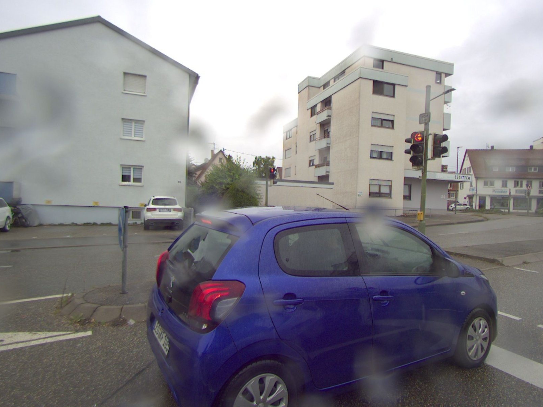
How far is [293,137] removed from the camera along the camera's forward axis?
48020 mm

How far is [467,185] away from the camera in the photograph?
68043 mm

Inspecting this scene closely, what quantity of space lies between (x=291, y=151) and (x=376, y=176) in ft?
67.1

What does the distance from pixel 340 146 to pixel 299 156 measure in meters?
9.47

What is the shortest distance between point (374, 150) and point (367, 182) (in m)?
2.94

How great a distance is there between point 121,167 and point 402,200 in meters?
25.8

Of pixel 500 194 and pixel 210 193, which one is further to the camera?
pixel 500 194

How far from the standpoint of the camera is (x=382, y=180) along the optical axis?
30.5 m

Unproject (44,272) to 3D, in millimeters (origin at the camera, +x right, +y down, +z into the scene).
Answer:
(-12482, 3634, 18399)

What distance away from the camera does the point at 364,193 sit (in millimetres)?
29729

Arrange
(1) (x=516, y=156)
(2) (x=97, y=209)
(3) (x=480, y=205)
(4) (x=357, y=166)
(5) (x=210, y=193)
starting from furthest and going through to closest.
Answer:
1. (1) (x=516, y=156)
2. (3) (x=480, y=205)
3. (4) (x=357, y=166)
4. (2) (x=97, y=209)
5. (5) (x=210, y=193)

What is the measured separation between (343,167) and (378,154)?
10.9 ft

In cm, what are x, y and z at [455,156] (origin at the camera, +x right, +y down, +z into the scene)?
(2343, -571, 4246)

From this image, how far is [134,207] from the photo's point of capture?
793 inches

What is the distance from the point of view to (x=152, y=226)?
16.9 metres

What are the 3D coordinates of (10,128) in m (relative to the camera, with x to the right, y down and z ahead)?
(-13.20, -3.68, 16.99)

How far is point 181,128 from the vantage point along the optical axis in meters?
20.8

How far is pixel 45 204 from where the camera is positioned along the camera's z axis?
731 inches

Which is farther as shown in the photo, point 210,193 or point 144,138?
point 144,138

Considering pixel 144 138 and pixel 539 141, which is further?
pixel 539 141

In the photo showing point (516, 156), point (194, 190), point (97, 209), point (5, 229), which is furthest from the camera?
point (516, 156)

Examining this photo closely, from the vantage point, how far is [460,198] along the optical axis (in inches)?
2941

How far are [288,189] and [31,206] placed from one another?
1397cm
